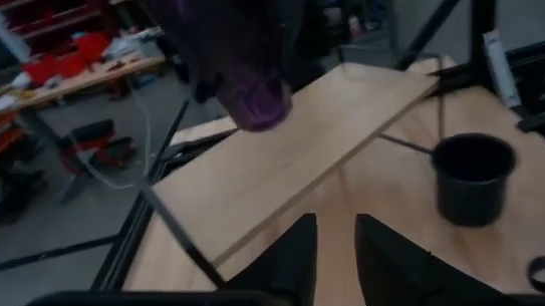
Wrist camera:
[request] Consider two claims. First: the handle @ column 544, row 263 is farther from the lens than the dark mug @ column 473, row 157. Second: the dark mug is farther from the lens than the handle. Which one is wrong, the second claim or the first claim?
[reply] The first claim.
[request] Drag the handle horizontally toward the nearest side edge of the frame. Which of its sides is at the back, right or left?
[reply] Left.
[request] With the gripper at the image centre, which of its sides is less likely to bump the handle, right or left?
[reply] Left.
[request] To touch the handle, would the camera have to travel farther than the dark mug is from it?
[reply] No.
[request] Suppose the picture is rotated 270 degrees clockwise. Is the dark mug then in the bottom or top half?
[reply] Top.
